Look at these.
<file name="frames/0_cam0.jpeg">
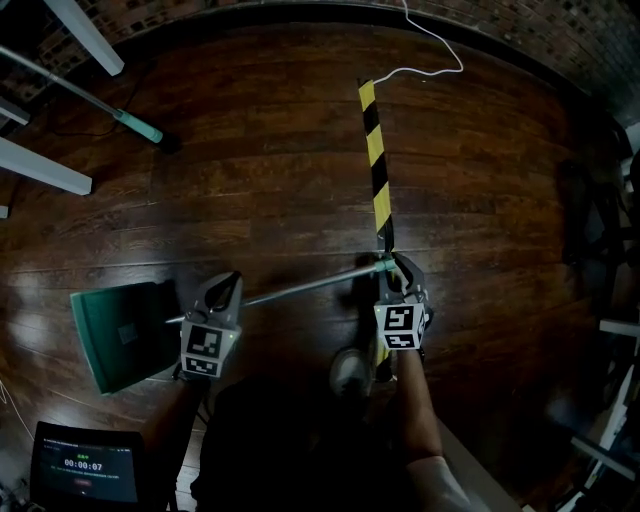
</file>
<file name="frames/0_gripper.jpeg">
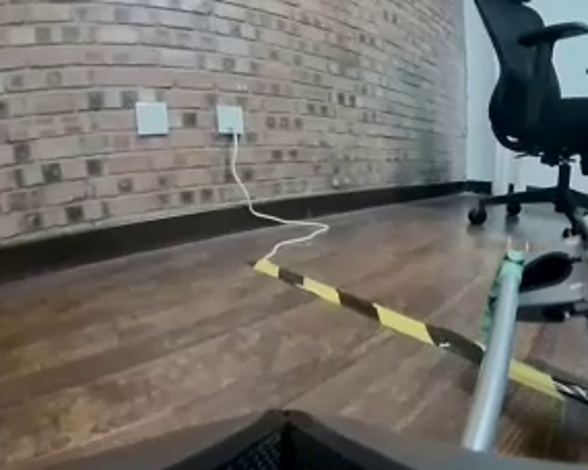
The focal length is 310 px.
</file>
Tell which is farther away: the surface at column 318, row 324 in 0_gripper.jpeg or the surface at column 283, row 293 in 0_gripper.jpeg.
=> surface at column 283, row 293 in 0_gripper.jpeg
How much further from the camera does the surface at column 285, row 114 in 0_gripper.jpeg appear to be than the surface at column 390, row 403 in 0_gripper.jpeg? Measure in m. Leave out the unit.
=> 0.824
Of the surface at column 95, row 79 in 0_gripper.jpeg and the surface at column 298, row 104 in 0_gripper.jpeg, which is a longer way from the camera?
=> surface at column 298, row 104 in 0_gripper.jpeg
